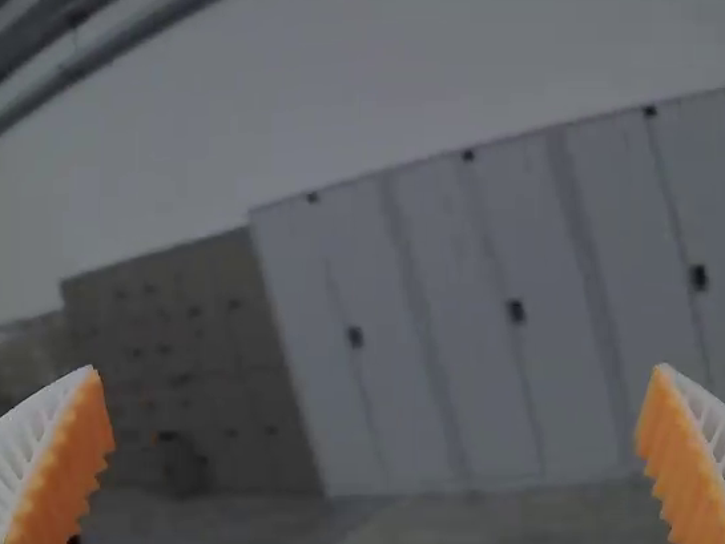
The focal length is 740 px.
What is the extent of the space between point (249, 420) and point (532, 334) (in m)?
2.07

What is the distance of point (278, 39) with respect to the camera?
4.88 meters

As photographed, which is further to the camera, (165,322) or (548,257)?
(165,322)

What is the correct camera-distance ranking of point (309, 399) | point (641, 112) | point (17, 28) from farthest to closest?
point (17, 28) → point (309, 399) → point (641, 112)

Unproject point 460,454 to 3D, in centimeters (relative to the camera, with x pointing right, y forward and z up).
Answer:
(55.0, 399.0, -102.0)

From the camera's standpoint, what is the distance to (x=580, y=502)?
131.89 inches

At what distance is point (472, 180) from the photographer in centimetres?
373.2

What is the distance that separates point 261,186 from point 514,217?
2.06 m

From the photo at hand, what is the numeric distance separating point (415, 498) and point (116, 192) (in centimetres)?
357.7

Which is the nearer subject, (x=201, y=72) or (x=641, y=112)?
(x=641, y=112)

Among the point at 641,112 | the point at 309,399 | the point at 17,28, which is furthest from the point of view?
the point at 17,28

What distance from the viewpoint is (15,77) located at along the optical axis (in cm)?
660.8

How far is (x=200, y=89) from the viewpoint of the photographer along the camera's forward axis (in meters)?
5.29

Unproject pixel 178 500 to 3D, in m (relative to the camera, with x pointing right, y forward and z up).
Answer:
(-1.347, 5.021, -1.679)

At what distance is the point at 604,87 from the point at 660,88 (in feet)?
1.10

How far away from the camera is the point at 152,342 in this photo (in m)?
5.18

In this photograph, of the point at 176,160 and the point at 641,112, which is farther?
the point at 176,160

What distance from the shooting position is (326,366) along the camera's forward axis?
435.5 cm

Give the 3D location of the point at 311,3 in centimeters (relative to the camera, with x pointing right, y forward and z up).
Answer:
(-34.5, 471.4, 183.1)

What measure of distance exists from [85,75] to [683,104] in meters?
5.04

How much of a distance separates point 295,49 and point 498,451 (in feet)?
9.59

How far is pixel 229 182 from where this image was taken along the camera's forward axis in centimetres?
521.5

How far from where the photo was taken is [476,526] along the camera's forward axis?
3.40 m
